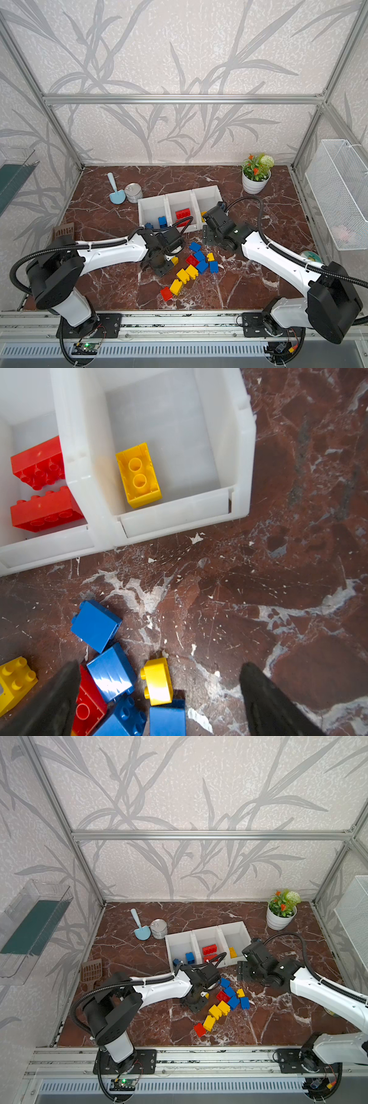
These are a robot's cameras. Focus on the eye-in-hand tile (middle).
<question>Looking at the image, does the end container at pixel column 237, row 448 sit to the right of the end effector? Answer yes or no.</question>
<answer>Yes.</answer>
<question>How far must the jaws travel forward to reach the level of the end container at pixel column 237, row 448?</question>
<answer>9.5 centimeters.</answer>
